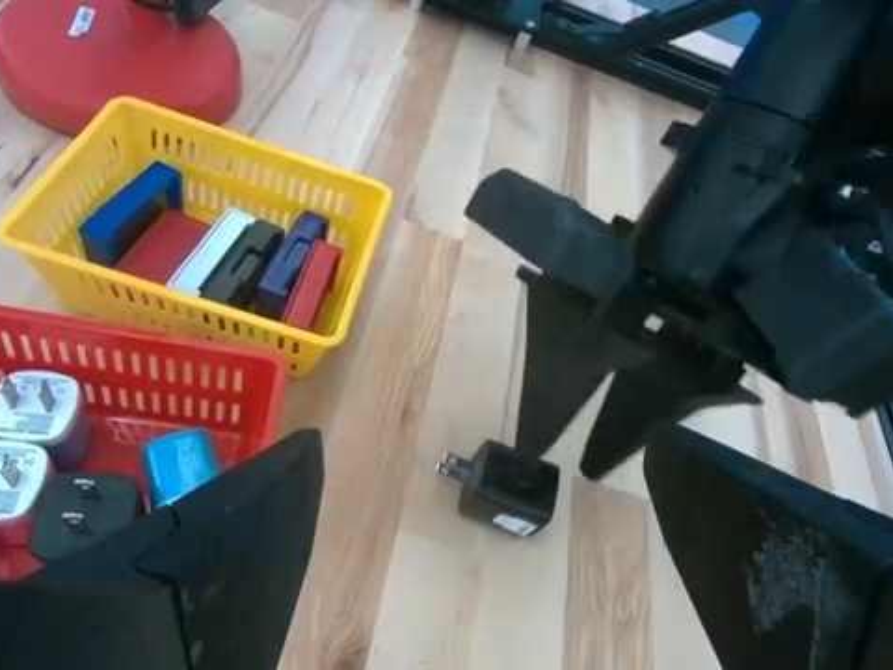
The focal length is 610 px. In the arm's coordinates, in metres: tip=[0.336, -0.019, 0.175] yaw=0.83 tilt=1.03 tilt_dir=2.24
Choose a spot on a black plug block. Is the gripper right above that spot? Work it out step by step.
Black plug block: pixel (510, 481)
Spot straight below the gripper: (345, 649)
Error right in the image: about 0.065 m
Error up in the image: about 0.068 m
Image right, in the arm's axes = (cos(yaw), sin(yaw)) = (cos(0.83), sin(0.83)) = (0.675, 0.738)
Image up, in the arm's axes = (-sin(yaw), cos(yaw)) = (-0.738, 0.675)
Move = error right * image right + error up * image up = 0.065 * (0.675, 0.738) + 0.068 * (-0.738, 0.675) = (-0.006, 0.094) m
Goal = tip + move = (0.336, -0.019) + (-0.006, 0.094) = (0.330, 0.075) m
Length of the move = sqrt((-0.006)^2 + 0.094^2) = 0.094 m
Lined up (within 0.02 m)? 0.094 >= 0.02, so no
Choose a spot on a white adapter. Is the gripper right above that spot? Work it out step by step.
White adapter: pixel (34, 402)
Spot straight below the gripper: (345, 649)
Error right in the image: about -0.136 m
Error up in the image: about 0.072 m
Image right, in the arm's axes = (cos(yaw), sin(yaw)) = (cos(0.83), sin(0.83)) = (0.675, 0.738)
Image up, in the arm's axes = (-sin(yaw), cos(yaw)) = (-0.738, 0.675)
Move = error right * image right + error up * image up = -0.136 * (0.675, 0.738) + 0.072 * (-0.738, 0.675) = (-0.145, -0.052) m
Goal = tip + move = (0.336, -0.019) + (-0.145, -0.052) = (0.191, -0.071) m
Length of the move = sqrt((-0.145)^2 + (-0.052)^2) = 0.154 m
Lined up (within 0.02 m)? 0.154 >= 0.02, so no
